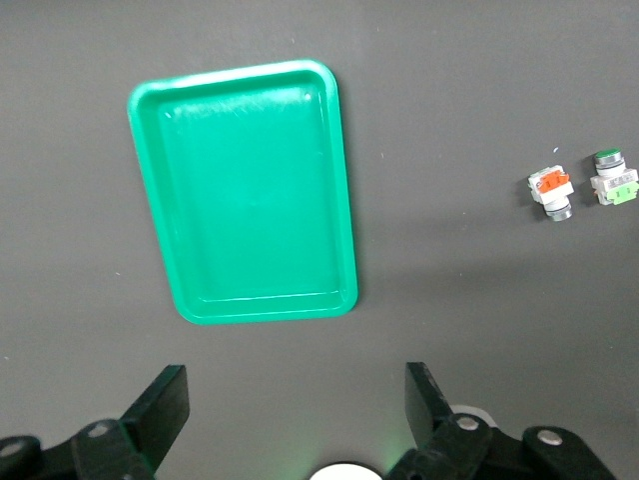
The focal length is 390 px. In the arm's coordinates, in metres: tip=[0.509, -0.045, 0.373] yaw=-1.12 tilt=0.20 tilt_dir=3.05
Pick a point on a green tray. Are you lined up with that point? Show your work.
Green tray: at (241, 147)
Going straight down, the gripper lands at: (342, 222)
Offset right in the picture ≈ -0.133 m
Offset up in the picture ≈ 0.097 m
Picture right, in the arm's axes = (cos(yaw), sin(yaw)) = (cos(-1.12), sin(-1.12)) = (0.436, -0.900)
Picture up, in the arm's axes = (-sin(yaw), cos(yaw)) = (0.900, 0.436)
Move = offset right * picture right + offset up * picture up = -0.133 * (0.436, -0.900) + 0.097 * (0.900, 0.436) = (0.029, 0.162) m
Target = tip + move = (0.509, -0.045) + (0.029, 0.162) = (0.538, 0.117) m
Length of the move = sqrt(0.029^2 + 0.162^2) = 0.165 m
Lined up (within 0.02 m)? 0.165 >= 0.02, so no
